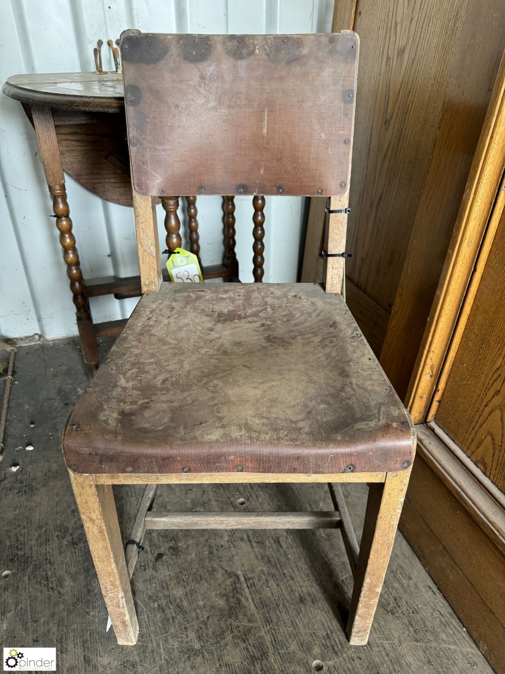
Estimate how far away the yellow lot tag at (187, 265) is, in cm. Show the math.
Opposite edges: (166, 265), (199, 266)
True size ~ 7.6 cm
Size in pixels = sqrt((199 - 166)**2 + (266 - 265)**2) = 33 px
Focal length ~ 470 px
Depth = focal length * true size / size in pixels = 470 * 7.6 / 33 = 108.2 cm
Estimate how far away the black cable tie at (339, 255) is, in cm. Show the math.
Opposite edges: (320, 253), (352, 256)
True size ~ 6.5 cm
Size in pixels = sqrt((352 - 320)**2 + (256 - 253)**2) = 32 px
Depth = focal length * true size / size in pixels = 470 * 6.5 / 32 = 95.5 cm
